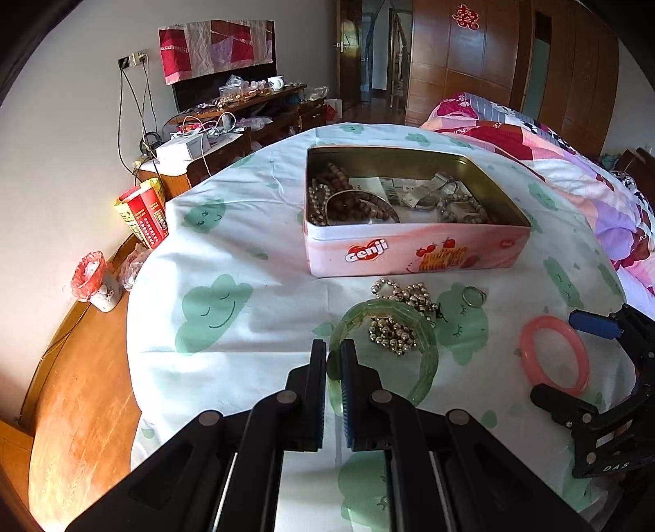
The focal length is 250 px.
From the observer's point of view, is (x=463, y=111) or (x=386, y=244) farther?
(x=463, y=111)

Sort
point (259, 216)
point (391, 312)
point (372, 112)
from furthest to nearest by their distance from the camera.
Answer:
1. point (372, 112)
2. point (259, 216)
3. point (391, 312)

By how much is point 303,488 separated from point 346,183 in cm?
25.1

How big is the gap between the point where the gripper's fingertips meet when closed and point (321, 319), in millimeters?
32

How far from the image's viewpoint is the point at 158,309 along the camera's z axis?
0.159 metres

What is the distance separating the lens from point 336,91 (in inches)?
98.31

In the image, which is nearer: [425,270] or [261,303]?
[261,303]

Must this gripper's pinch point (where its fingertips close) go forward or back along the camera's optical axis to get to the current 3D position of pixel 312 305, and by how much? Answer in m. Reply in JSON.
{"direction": "forward", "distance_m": 0.036}

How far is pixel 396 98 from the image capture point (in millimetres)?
3383

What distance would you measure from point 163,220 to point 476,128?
4.626 ft

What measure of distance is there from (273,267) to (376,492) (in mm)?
162

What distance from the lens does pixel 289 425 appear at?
0.064 meters

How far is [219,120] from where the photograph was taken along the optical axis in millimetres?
961

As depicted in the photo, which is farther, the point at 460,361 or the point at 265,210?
the point at 265,210

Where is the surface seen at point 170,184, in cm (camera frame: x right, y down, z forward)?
(-75.8, -46.0, 95.3)

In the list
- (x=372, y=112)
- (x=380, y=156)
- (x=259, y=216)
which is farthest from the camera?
(x=372, y=112)

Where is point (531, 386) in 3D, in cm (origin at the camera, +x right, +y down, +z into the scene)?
(14.0, 7.3, 12.1)

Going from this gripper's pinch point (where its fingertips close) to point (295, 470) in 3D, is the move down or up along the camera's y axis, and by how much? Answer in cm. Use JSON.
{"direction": "down", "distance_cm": 5.5}

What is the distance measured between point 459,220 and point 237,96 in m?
1.365

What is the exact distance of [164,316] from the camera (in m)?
0.153

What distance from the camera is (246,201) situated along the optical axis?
246 millimetres

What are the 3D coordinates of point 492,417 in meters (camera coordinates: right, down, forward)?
(0.098, 0.082, 0.112)

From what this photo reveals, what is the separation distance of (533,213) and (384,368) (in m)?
0.313

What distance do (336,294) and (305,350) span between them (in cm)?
5.0

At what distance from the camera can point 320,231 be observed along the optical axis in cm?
15.7

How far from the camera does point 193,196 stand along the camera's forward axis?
25.8 centimetres

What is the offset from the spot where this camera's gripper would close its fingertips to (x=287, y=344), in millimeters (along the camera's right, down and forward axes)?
(-25, 3, 14)
